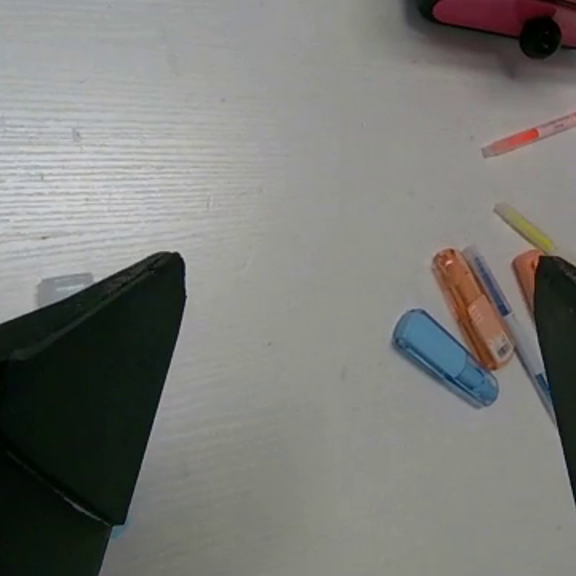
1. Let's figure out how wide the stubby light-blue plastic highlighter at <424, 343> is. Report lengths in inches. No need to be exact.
1 in
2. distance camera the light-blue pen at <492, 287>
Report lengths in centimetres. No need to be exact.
43 cm
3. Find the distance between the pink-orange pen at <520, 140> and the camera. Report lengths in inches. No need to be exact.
19 in
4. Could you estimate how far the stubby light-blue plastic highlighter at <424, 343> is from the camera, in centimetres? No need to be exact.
38 cm
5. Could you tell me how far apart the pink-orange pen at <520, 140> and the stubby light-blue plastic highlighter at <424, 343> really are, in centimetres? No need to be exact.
18 cm
